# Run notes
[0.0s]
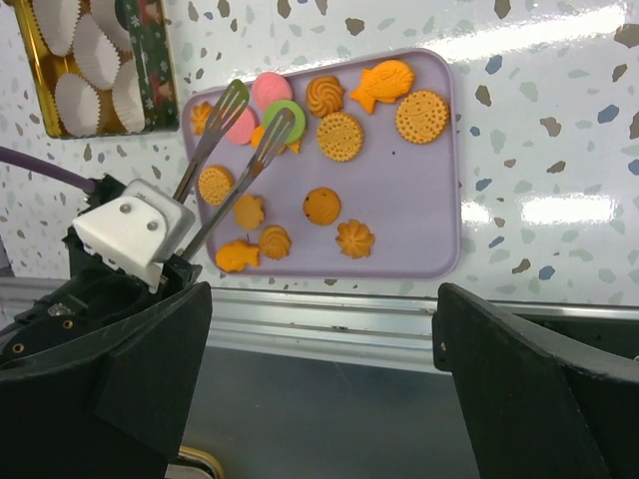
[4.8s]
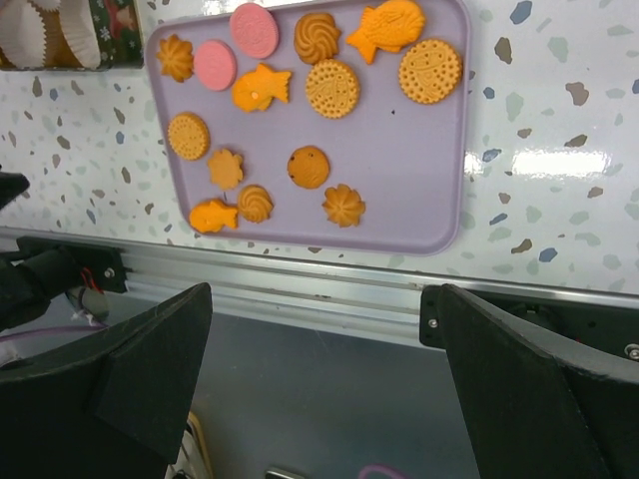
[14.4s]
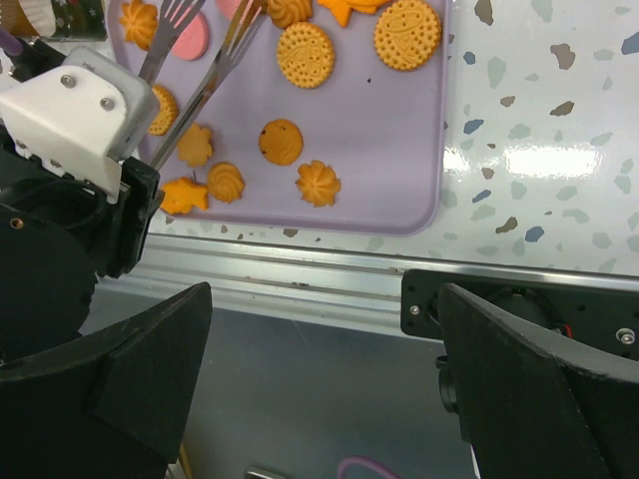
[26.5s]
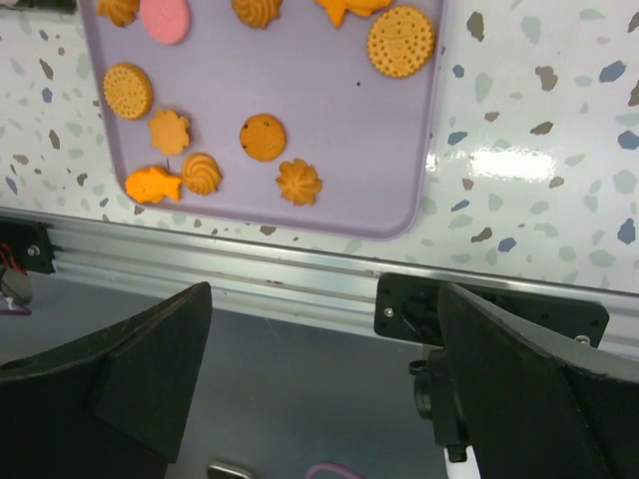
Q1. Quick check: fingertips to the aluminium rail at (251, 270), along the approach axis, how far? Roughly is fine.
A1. 0.17 meters

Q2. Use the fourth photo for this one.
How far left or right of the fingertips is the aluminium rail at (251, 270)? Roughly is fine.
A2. Left 0.08 meters

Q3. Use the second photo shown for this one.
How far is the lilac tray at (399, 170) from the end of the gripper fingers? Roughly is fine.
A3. 0.23 meters

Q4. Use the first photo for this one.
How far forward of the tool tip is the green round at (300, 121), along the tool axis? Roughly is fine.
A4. 0.27 meters

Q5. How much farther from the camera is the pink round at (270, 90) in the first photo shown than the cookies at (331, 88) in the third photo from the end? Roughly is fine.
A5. 0.07 meters

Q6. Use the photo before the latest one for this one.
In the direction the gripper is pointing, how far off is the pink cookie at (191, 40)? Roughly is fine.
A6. 0.28 meters

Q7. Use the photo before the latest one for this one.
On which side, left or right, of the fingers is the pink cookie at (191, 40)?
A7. Left

